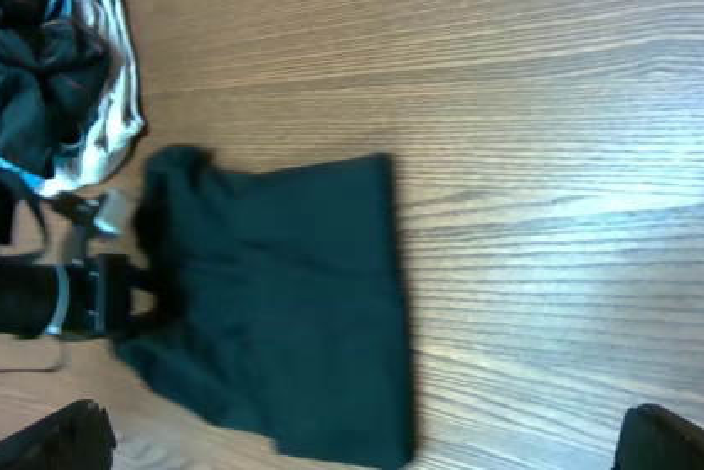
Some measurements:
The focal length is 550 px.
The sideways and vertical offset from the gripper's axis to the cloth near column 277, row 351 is 3.2in left and 9.1in down.
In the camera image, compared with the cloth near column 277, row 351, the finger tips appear lower.
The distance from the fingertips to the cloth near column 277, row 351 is 16.3in.
